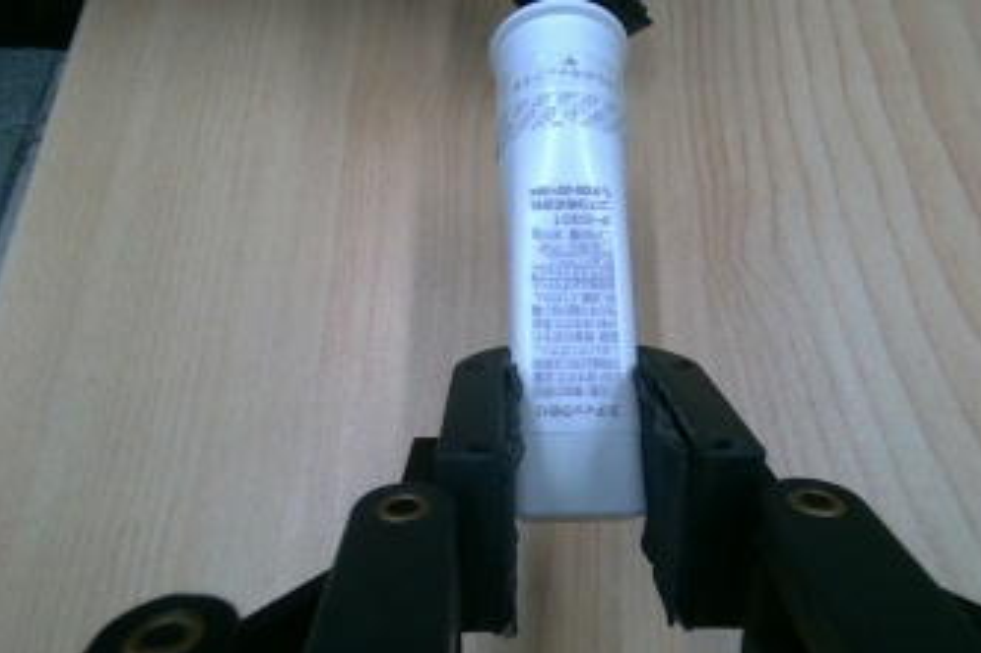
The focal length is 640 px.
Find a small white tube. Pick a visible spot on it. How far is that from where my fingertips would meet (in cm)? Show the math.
Where the fingertips would meet: pixel (569, 391), depth ≈ 11.2 cm
Small white tube: pixel (559, 42), depth ≈ 10.1 cm
Forward = object depth − fingertip depth = 10.1 − 11.2 = -1.1 cm
Right of the fingertips ≈ -0.2 cm
Down from the fingertips ≈ -5.6 cm
Total distance = √(forward² + right² + down²) = √((-1.1)² + (-0.2)² + (-5.6)²) = 5.7 cm
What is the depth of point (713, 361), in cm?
14.7
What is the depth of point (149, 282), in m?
0.156
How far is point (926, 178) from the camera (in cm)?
16.5
